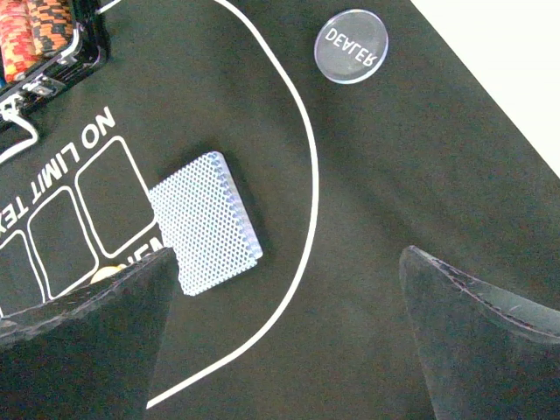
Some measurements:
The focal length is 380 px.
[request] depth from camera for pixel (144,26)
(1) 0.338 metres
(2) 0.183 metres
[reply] (1) 0.338 metres
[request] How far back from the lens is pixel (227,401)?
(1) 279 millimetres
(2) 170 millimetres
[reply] (1) 279 millimetres
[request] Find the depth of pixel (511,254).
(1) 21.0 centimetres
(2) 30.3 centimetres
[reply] (1) 21.0 centimetres
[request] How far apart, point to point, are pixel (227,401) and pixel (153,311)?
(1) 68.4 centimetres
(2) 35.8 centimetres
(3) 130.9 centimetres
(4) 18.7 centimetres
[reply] (4) 18.7 centimetres
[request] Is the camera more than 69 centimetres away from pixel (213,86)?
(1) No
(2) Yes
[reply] (1) No
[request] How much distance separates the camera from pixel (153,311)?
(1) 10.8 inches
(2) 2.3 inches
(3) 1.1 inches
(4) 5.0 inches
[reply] (4) 5.0 inches
